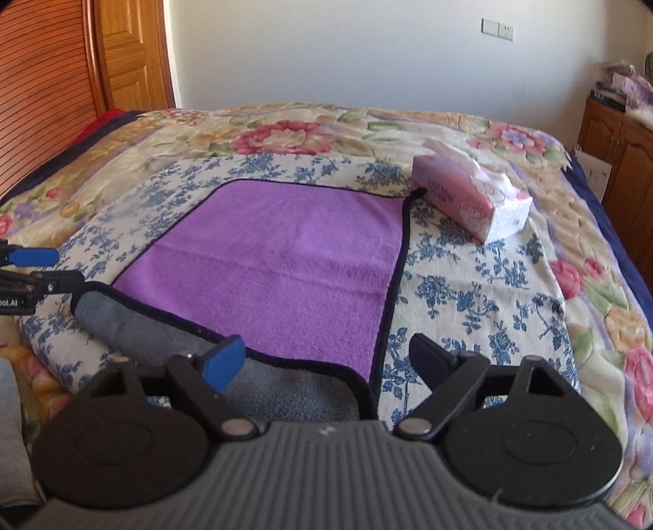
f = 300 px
What's the distance to the wooden door seen at column 131, row 53 from the camera position? I need it in centimeters. -> 114.2
how far between the wooden door seen at column 131, row 53 and the spot at column 380, row 248
I need it in centimeters. -> 191.2
In this picture, how far from the camera is the spot at column 215, row 294? I need it in centimeters. -> 27.0
